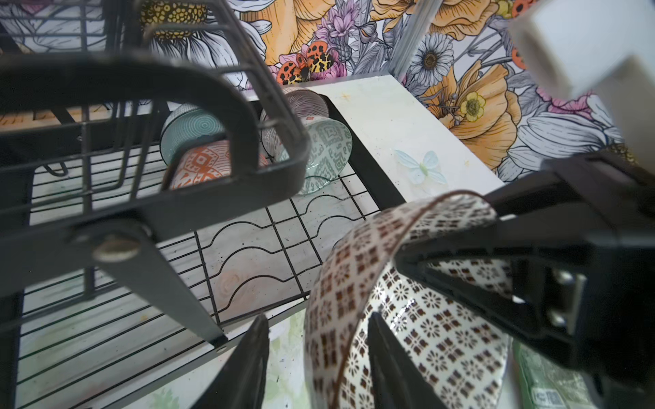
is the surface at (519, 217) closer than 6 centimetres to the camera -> no
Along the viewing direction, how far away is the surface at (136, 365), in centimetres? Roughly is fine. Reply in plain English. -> The camera depth at the surface at (136, 365) is 22 centimetres.
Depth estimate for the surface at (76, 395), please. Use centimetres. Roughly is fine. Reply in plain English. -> The estimated depth of the surface at (76, 395) from the camera is 20 centimetres.
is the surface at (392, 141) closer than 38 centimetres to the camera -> no
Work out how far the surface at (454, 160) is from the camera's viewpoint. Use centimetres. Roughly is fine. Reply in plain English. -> The photo places the surface at (454, 160) at a depth of 50 centimetres.
